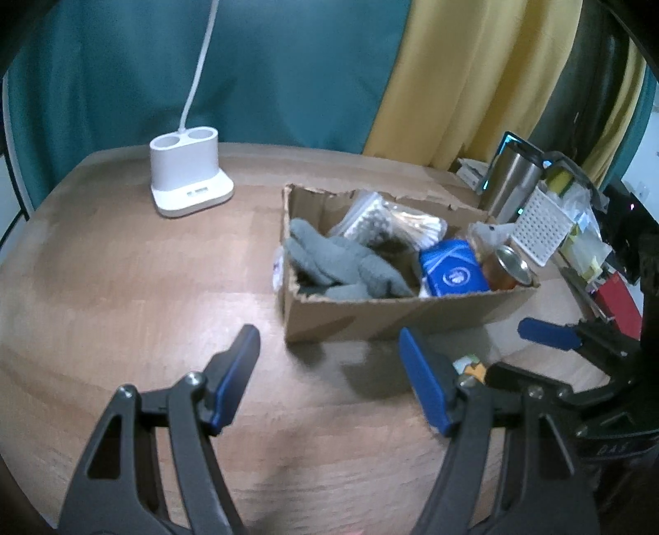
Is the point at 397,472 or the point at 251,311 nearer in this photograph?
the point at 397,472

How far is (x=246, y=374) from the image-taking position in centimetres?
8.9

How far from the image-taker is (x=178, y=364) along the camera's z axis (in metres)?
0.15

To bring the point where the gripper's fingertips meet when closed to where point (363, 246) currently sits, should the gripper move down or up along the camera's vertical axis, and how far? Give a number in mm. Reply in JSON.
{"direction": "up", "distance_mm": 52}

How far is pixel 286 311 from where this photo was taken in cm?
17.0

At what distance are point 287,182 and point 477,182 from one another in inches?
16.96

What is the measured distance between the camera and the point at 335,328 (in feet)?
0.54

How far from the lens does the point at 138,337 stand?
15.0 cm

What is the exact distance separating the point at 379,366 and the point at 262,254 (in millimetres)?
149

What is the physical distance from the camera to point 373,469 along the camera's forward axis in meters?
0.13

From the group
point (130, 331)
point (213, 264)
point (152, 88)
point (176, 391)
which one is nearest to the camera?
point (176, 391)

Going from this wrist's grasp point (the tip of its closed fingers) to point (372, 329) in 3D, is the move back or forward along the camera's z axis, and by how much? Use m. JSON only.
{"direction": "forward", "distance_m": 0.044}

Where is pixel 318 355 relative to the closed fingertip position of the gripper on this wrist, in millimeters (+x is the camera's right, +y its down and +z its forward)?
(-8, 33, 51)

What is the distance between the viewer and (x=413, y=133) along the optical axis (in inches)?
17.53

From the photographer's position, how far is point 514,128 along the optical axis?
431 millimetres

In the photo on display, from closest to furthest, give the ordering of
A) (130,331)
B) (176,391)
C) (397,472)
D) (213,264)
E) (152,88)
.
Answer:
1. (176,391)
2. (397,472)
3. (130,331)
4. (213,264)
5. (152,88)

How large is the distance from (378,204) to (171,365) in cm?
19.9

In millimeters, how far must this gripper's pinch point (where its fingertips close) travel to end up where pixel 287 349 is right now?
64

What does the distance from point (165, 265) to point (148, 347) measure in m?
0.08

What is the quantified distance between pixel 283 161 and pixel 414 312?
33.5 cm

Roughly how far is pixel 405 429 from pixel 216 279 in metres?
0.20

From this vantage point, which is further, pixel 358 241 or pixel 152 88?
pixel 152 88

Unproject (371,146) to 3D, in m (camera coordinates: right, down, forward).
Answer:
(0.086, -0.244, 0.471)

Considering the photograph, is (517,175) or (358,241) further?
(517,175)

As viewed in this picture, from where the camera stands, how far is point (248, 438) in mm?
128

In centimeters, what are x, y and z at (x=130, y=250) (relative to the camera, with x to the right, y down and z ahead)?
(-20.5, -1.6, 20.0)

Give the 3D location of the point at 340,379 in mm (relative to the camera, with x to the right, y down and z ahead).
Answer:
(8, 84, 171)
